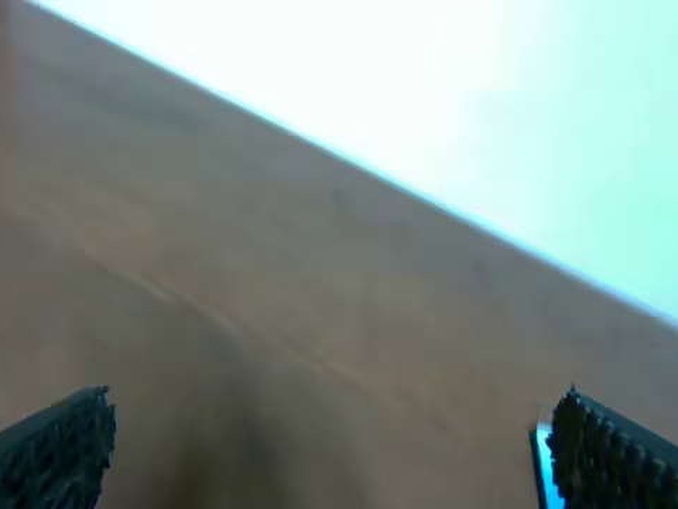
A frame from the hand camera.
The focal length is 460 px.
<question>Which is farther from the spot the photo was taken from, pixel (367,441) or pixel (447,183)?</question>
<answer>pixel (447,183)</answer>
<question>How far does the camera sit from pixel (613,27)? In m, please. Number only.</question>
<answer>0.484</answer>
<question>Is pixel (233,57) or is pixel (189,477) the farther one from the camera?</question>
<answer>pixel (233,57)</answer>
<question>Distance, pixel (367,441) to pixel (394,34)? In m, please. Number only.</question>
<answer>0.444</answer>
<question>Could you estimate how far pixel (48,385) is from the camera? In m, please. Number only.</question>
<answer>0.280</answer>
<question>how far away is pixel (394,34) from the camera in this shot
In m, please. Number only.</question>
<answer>0.536</answer>
